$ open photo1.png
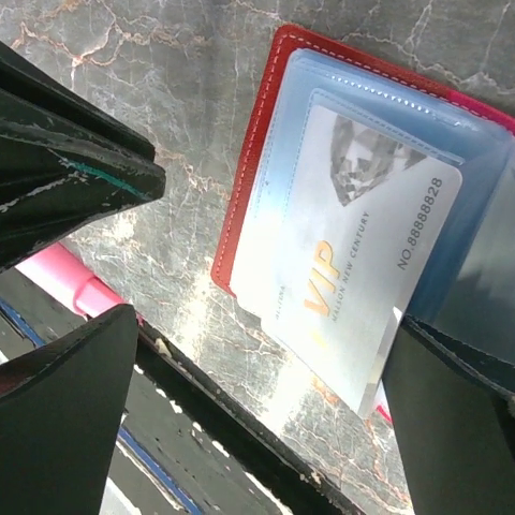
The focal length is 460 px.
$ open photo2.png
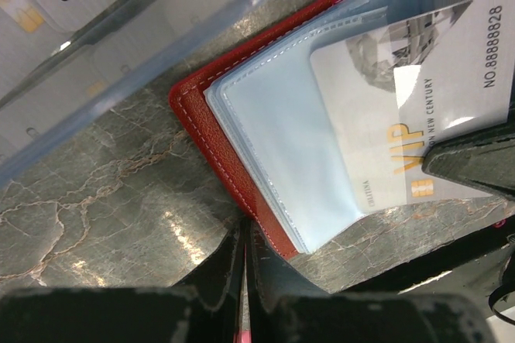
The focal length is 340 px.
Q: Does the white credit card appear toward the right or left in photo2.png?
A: right
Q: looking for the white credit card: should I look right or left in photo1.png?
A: right
